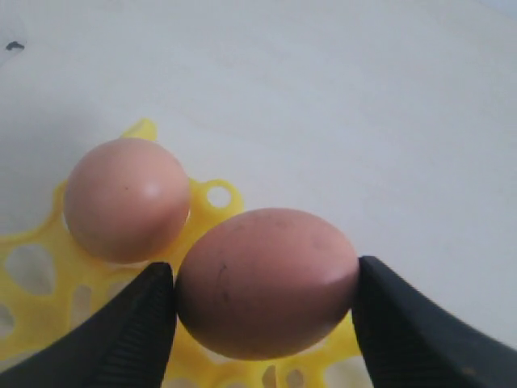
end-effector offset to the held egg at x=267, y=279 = right: 0.0 in / up: 0.6 in / back: 0.6 in
